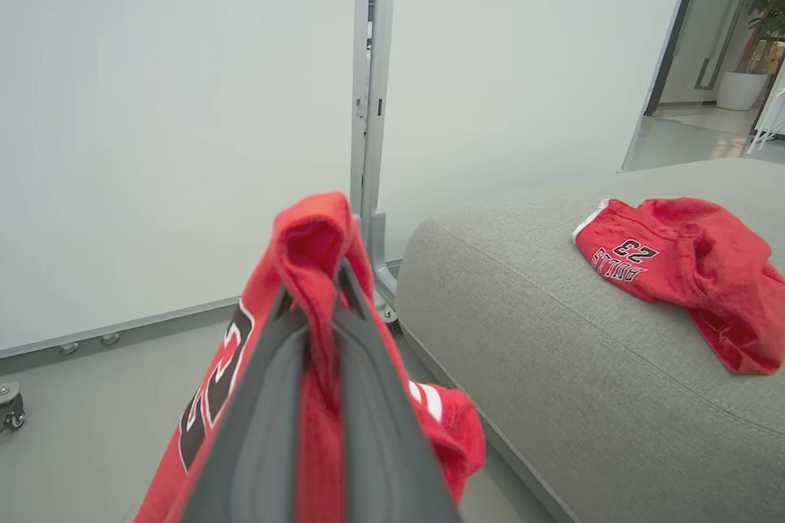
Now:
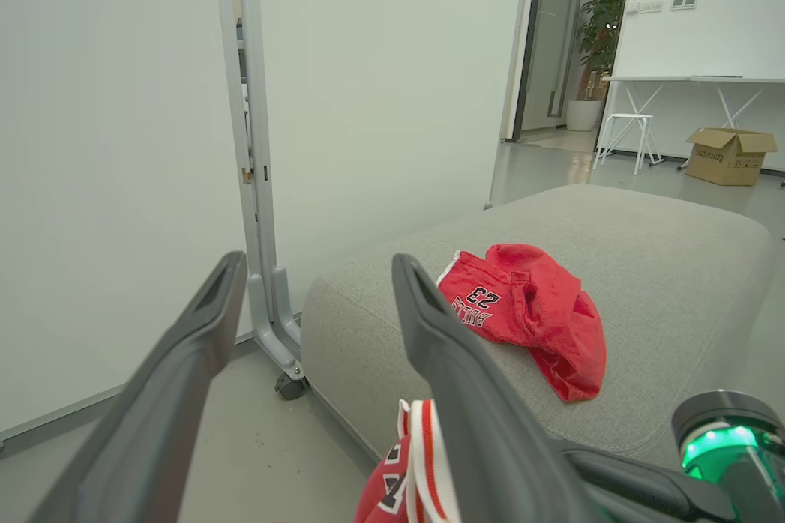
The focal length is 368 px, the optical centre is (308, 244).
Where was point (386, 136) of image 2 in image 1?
[516, 79]
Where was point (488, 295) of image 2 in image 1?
[642, 249]
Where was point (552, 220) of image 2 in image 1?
[714, 189]
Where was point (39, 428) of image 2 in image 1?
[145, 329]
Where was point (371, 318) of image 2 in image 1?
[490, 262]
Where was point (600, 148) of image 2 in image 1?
[761, 131]
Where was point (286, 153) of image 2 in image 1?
[404, 87]
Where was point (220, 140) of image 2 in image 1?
[339, 66]
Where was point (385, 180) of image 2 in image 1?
[507, 130]
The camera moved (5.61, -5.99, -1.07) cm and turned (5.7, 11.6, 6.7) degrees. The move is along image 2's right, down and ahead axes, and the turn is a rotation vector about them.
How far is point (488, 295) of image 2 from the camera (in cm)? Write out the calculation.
Same point in image 1: (642, 249)
Lens distortion: too large to triangulate
Estimated depth ~ 50.0 cm
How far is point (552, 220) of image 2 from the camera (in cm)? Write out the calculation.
Same point in image 1: (714, 189)
Lens distortion: too large to triangulate
Estimated depth ~ 82.1 cm
